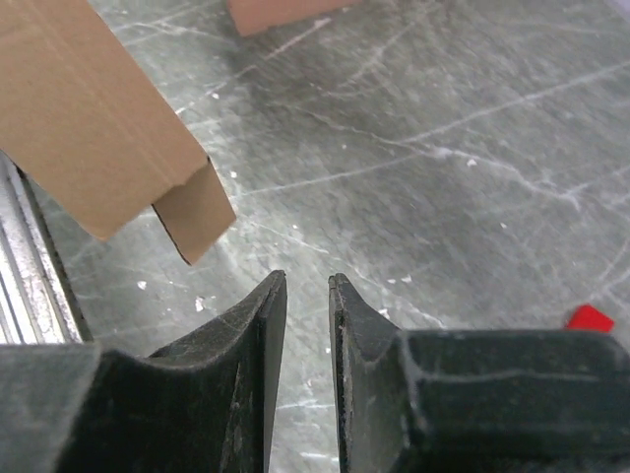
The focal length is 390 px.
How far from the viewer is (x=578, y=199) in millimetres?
397

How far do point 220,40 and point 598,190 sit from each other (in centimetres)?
48.0

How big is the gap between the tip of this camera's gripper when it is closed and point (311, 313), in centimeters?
25.7

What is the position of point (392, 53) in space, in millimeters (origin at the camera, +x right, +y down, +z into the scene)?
(85, -219, 468)

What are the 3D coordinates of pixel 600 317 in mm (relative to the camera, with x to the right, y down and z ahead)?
(257, 78, 353)

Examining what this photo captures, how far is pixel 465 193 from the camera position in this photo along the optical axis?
41.3 cm

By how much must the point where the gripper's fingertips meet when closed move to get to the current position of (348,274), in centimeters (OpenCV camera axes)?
(3.1, 2.5, 25.4)

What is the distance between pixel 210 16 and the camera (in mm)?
516

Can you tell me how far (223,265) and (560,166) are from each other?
14.82 inches

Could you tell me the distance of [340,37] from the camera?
1.583 feet

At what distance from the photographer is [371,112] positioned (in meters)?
0.450

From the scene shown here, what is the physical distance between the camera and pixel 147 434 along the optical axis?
0.047 m

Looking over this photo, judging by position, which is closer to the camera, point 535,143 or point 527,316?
point 527,316

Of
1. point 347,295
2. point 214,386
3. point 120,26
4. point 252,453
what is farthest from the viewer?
point 120,26

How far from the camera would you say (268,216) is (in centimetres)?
43.1

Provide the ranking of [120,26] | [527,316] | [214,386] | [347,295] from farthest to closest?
[120,26]
[527,316]
[347,295]
[214,386]

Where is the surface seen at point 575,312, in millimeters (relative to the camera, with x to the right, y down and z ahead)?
(244, 76, 369)

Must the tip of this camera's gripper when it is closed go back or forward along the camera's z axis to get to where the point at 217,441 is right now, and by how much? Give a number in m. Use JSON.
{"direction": "back", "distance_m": 0.083}

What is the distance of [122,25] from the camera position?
0.529 metres

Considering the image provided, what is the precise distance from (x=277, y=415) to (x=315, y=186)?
239mm

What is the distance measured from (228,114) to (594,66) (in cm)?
42.6

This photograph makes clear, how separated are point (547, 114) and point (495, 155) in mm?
77

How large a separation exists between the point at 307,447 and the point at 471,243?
0.844 ft

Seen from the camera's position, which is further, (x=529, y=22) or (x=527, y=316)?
(x=529, y=22)

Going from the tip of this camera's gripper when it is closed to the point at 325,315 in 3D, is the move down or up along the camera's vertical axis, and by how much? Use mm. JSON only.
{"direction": "down", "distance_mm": 67}

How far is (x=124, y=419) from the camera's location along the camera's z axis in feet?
0.138

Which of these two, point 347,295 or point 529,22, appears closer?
point 347,295
